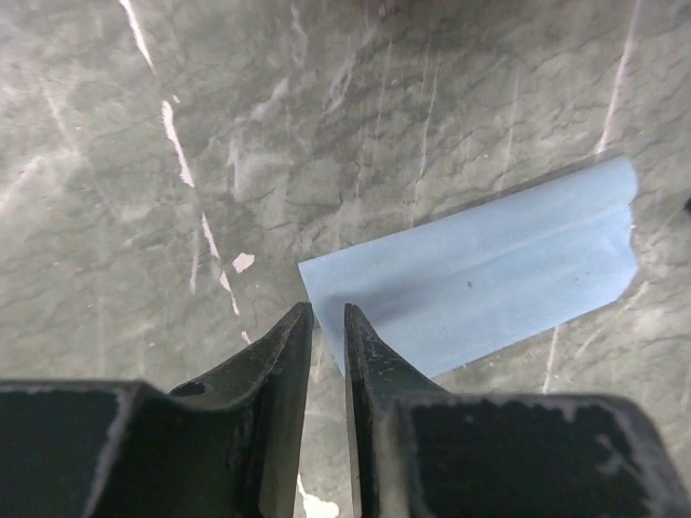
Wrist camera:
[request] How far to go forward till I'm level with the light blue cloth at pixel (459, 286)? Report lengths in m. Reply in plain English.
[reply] Moving straight along its axis, the tool tip reaches the level of the light blue cloth at pixel (459, 286) after 0.026 m.
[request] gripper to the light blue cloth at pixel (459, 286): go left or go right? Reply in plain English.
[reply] Relative to the gripper, the light blue cloth at pixel (459, 286) is on the right.
